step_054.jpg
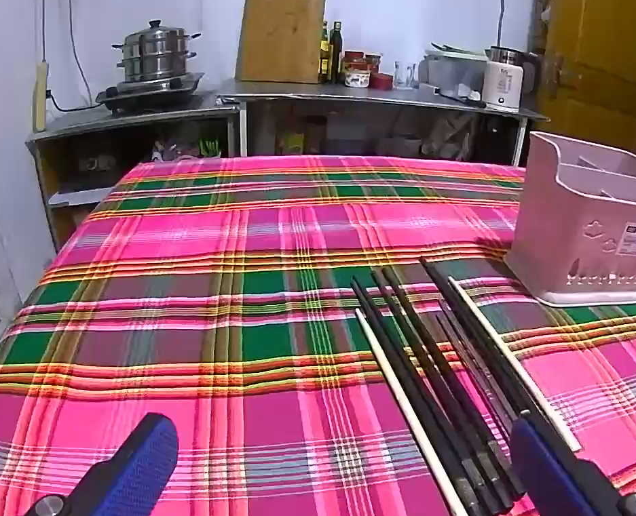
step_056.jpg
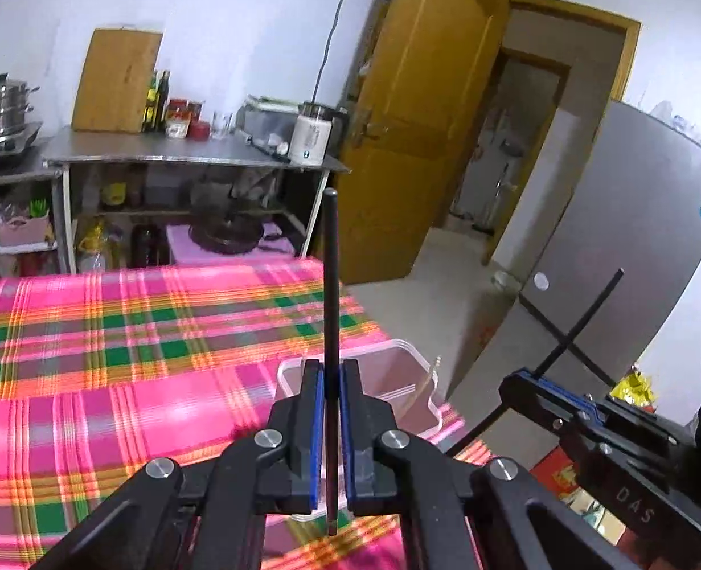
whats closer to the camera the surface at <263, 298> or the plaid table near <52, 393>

The plaid table near <52, 393>

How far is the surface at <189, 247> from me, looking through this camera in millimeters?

Roughly 1310 millimetres

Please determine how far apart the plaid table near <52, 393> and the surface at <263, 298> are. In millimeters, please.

Roughly 376 millimetres

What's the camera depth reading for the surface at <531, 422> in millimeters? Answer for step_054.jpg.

Roughly 91 millimetres

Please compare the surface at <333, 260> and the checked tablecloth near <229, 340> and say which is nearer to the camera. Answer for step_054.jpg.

The checked tablecloth near <229, 340>

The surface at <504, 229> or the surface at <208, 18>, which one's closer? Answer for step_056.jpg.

The surface at <208, 18>

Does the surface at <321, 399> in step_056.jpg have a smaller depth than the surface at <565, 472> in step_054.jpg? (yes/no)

No

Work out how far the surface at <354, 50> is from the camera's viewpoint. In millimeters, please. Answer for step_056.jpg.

Roughly 1539 millimetres

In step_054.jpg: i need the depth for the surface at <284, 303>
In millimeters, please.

Roughly 333 millimetres

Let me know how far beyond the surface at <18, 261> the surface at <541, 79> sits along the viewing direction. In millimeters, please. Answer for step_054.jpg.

Roughly 248 millimetres

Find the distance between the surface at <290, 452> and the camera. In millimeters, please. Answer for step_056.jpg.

Roughly 78 millimetres

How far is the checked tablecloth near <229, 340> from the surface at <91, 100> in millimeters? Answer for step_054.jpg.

Roughly 1708 millimetres

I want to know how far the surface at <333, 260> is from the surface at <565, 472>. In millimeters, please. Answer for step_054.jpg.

Roughly 328 millimetres

